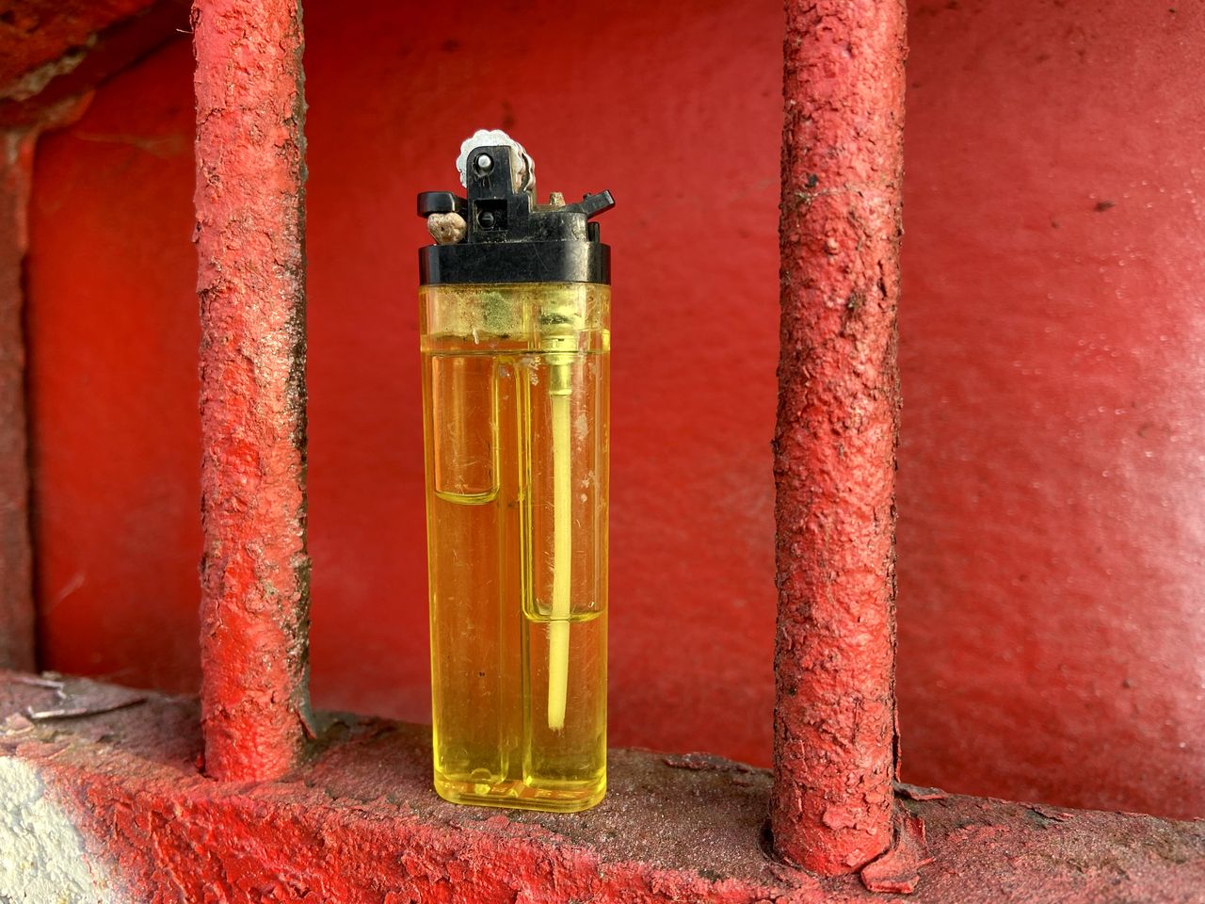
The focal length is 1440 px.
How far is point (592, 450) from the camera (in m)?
0.175
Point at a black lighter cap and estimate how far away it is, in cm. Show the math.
Location: (512, 232)
Endpoints: (418, 215), (609, 246)
Size in pixels = √((609 − 418)² + (246 − 215)²) = 193 px
Real size ≈ 2.3 cm
Depth = focal length × real size ÷ size in pixels = 1440 × 2.3 ÷ 193 = 17.2 cm
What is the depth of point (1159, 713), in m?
0.215
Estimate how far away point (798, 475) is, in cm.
16.4
